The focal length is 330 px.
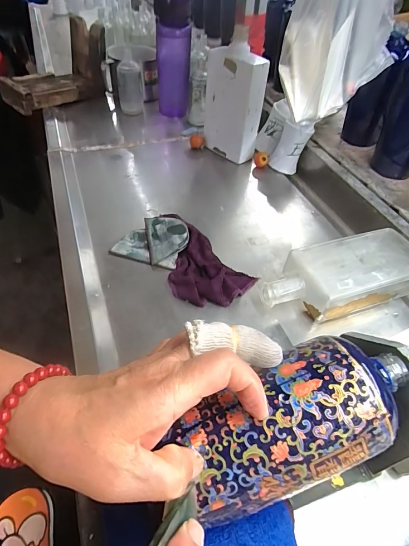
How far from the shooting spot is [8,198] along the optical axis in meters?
1.333

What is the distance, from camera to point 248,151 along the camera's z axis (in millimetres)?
657

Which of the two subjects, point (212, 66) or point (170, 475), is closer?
point (170, 475)

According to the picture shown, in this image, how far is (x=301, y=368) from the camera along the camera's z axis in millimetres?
215

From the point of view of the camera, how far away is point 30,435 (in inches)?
6.39

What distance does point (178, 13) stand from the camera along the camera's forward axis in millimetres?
661

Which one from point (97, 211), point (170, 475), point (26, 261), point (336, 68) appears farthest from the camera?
point (26, 261)

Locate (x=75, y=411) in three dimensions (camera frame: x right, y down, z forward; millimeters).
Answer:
(-66, 71, 165)

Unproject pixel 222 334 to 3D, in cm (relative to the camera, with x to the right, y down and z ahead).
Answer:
(1.1, 3.8, 20.2)

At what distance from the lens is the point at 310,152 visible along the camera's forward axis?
0.638 metres

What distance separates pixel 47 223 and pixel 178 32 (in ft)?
3.161

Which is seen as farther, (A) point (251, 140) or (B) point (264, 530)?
(A) point (251, 140)

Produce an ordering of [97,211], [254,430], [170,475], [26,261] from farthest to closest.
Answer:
[26,261] > [97,211] > [254,430] > [170,475]

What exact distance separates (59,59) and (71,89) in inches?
12.89

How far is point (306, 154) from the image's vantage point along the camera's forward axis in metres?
0.641

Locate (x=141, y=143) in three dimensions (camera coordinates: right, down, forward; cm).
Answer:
(-13.0, -26.4, 69.3)

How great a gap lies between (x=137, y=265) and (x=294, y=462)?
0.327m

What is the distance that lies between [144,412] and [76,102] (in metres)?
0.848

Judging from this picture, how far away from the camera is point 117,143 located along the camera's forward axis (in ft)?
2.282

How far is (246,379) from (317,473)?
7.6cm

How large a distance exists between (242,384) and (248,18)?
2.106 ft

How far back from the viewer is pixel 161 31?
70.5 centimetres
